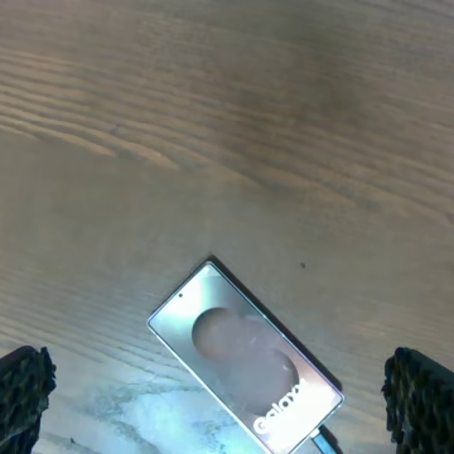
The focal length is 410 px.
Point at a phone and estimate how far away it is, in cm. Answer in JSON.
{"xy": [246, 361], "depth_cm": 34.9}
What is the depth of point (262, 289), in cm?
35.7
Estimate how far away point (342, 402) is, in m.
0.34
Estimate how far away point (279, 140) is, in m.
0.37
